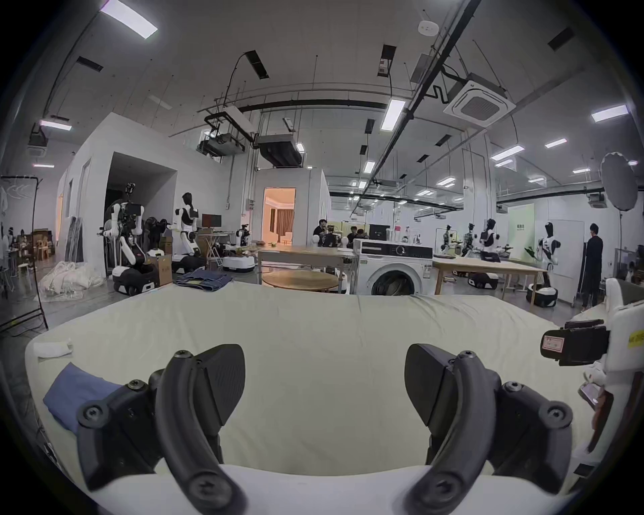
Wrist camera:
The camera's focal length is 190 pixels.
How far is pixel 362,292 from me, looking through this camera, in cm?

approximately 140 cm

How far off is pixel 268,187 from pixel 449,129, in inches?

approximately 280 in

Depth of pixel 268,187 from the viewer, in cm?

approximately 619 cm

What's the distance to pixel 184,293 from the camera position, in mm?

approximately 705 mm

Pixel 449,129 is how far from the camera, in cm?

approximately 500 cm

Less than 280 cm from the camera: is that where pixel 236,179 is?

no

